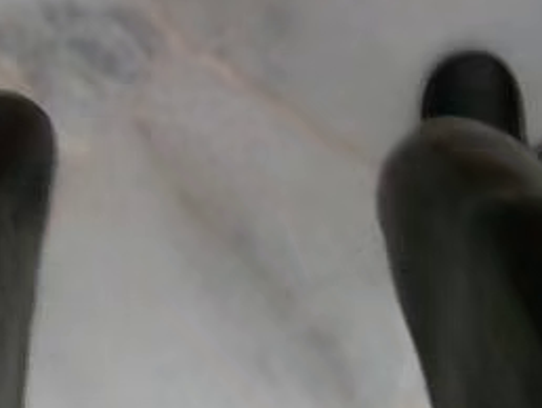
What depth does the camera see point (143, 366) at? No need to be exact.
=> 67 centimetres.
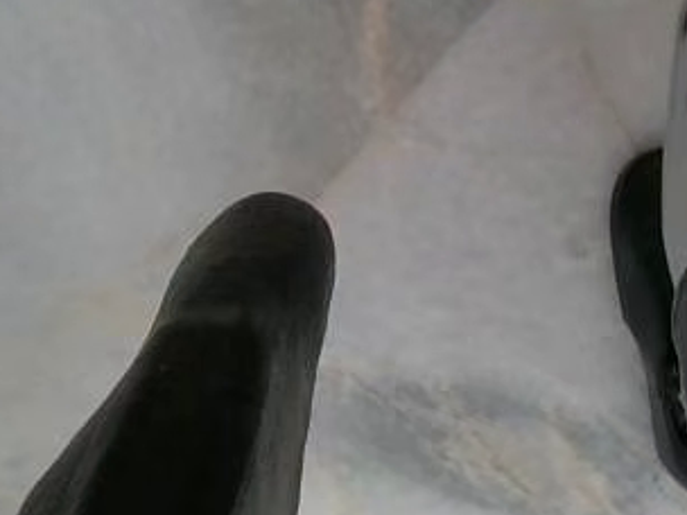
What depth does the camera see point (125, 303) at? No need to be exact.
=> 60 centimetres.
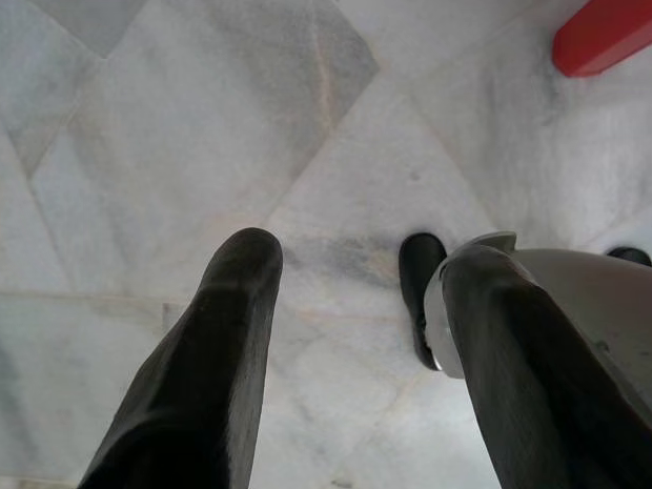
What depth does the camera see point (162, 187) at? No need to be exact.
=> 66 centimetres.
